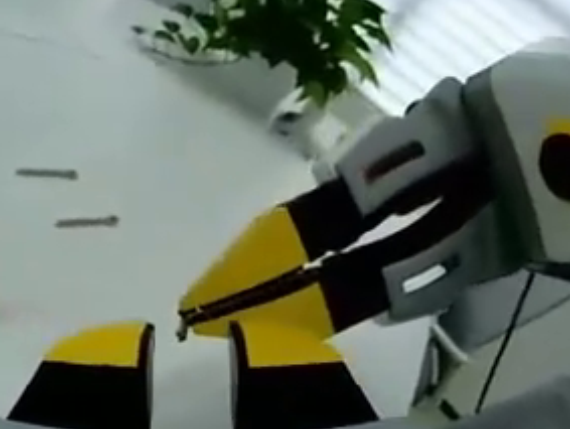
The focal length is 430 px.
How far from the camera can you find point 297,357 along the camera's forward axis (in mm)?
94

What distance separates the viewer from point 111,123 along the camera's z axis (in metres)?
0.400

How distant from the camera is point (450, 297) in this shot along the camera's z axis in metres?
0.156

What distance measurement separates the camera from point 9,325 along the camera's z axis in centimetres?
16.9

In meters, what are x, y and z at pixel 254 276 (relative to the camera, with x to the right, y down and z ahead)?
(-0.009, 0.021, 0.140)

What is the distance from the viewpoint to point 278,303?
5.57 inches

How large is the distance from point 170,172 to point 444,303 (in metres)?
0.324

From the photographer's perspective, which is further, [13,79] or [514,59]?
[13,79]

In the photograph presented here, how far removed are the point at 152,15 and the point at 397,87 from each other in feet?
5.698

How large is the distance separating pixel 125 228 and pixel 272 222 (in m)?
0.193

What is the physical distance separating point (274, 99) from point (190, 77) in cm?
22.7

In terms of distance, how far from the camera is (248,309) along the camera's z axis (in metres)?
0.141

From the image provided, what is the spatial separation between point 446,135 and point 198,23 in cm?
71.8

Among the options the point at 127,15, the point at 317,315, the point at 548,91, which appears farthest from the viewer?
the point at 127,15

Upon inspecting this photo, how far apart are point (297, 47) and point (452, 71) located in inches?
71.50

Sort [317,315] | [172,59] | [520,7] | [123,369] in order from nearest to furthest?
[123,369] < [317,315] < [172,59] < [520,7]

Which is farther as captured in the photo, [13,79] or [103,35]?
[103,35]

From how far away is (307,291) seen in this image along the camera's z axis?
0.143 metres

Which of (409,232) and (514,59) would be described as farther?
(409,232)

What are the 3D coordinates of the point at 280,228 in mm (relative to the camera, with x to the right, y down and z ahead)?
(-1, 5, 140)

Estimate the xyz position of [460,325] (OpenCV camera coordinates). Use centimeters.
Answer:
(55.5, 35.6, 122.7)

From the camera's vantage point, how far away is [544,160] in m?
0.120

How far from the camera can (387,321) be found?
0.153 metres
